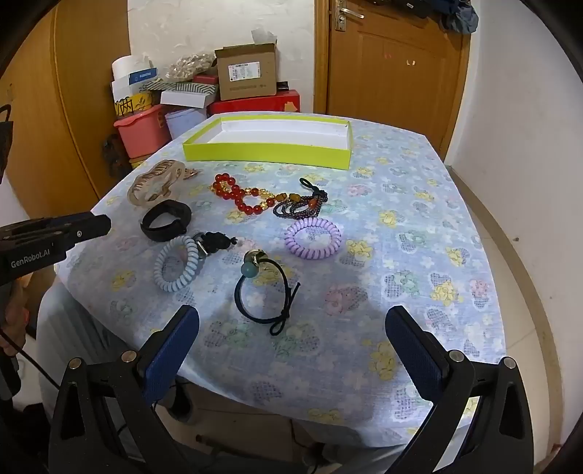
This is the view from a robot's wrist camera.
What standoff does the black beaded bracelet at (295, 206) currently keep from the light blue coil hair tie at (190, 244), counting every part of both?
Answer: 9 centimetres
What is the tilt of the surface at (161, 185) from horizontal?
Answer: 83 deg
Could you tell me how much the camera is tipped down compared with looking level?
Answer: 46 deg
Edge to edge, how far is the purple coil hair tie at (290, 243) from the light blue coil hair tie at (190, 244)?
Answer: 8 centimetres
